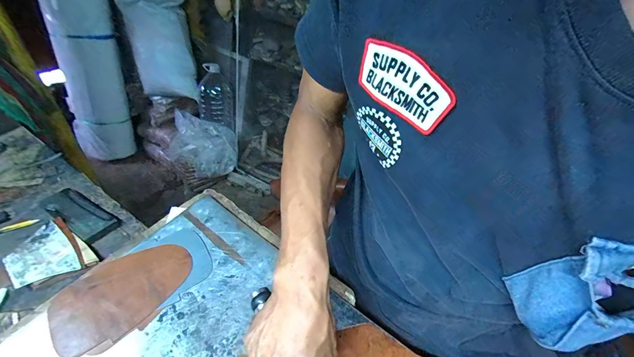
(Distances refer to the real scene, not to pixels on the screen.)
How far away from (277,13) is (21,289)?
4.591 feet

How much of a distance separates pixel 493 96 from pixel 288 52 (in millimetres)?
1581

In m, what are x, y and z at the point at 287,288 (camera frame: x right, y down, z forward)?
(-0.030, 0.109, 0.283)

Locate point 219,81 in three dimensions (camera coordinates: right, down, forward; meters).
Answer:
(-0.551, -0.549, 1.616)

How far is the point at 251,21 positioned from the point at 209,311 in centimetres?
145.2

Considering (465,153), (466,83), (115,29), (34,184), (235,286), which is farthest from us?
(115,29)

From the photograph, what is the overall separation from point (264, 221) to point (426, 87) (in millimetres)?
1503

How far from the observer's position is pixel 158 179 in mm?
1755

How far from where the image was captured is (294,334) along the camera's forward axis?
10.44 inches

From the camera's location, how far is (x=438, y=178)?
22.6cm

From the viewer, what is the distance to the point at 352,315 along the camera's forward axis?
1.222ft

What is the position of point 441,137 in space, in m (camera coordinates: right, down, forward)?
(0.091, -0.030, 0.210)

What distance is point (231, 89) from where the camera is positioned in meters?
1.624

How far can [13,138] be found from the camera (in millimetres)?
657

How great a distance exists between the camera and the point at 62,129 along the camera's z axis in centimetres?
100.9

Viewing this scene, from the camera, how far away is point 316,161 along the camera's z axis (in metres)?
0.345

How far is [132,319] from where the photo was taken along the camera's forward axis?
0.353 m

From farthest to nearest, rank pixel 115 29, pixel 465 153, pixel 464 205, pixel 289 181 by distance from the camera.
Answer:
pixel 115 29, pixel 289 181, pixel 464 205, pixel 465 153

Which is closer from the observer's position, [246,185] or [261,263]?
[261,263]

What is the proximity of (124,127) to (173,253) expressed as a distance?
1.786 metres

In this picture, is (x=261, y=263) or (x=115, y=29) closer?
(x=261, y=263)

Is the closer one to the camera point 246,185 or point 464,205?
point 464,205

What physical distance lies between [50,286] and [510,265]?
560 mm
